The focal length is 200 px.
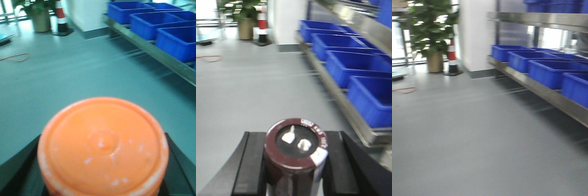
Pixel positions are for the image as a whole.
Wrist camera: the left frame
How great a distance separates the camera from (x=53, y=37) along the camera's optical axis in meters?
2.689

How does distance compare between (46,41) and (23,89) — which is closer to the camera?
(23,89)

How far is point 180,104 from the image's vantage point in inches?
67.13

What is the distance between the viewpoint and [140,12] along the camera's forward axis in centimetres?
213.0

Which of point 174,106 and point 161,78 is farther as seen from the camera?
point 161,78

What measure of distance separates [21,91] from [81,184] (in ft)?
6.206

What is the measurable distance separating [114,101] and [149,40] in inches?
73.09

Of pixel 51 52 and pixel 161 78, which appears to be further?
pixel 51 52

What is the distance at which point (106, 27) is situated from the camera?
2620mm

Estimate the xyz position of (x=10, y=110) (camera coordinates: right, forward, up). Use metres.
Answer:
(-0.706, 1.657, -0.103)

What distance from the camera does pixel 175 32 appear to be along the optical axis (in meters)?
1.758

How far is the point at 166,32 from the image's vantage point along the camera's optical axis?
5.307 ft

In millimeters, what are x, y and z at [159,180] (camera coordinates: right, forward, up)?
(27, 90, -36)

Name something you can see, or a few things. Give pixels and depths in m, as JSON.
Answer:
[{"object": "cylindrical capacitor", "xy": [102, 143], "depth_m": 0.103}]

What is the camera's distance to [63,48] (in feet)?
8.051

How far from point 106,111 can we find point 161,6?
2.628m

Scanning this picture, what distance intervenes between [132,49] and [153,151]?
95.15 inches

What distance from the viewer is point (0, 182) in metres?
0.086
